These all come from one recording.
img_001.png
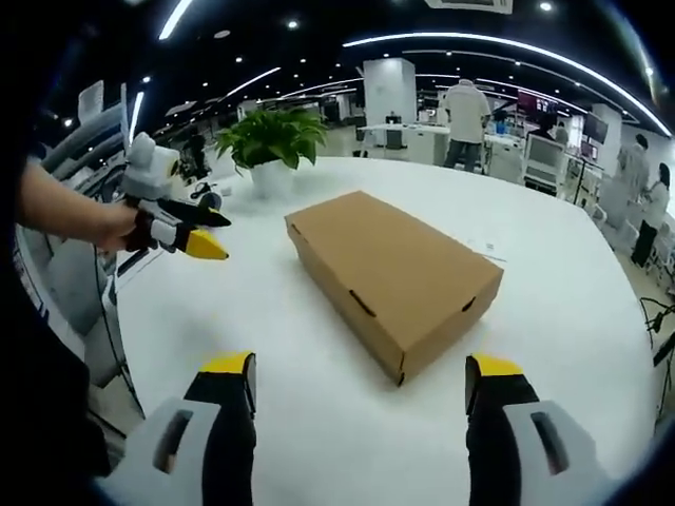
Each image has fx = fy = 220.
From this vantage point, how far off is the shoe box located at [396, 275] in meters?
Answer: Roughly 0.22m
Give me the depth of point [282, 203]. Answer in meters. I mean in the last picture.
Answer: Roughly 0.65m
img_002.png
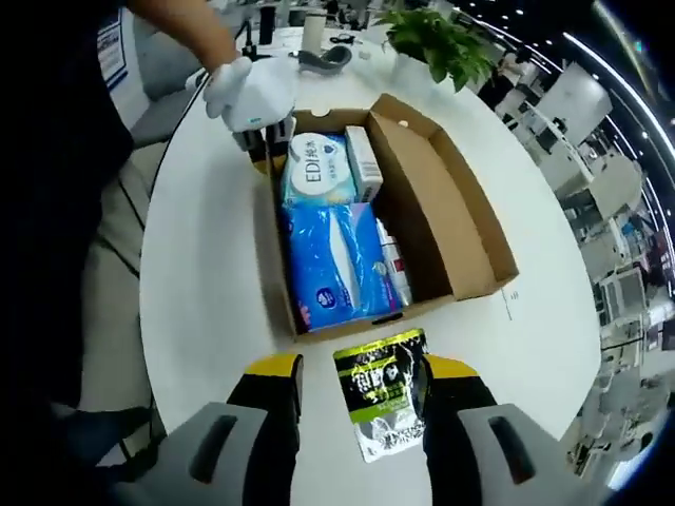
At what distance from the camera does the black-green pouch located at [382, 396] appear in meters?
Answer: Roughly 0.23m
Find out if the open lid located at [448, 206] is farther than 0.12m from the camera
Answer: Yes
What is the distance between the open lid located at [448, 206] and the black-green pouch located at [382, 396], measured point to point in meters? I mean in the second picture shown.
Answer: Roughly 0.27m
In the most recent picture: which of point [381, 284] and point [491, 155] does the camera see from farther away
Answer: Point [491, 155]
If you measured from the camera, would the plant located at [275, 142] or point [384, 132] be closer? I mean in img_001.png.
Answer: The plant located at [275, 142]
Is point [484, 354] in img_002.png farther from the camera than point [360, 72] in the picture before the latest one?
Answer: No
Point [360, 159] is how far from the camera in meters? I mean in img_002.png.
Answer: Roughly 0.27m
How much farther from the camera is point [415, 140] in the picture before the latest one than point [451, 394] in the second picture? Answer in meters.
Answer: 2.65m
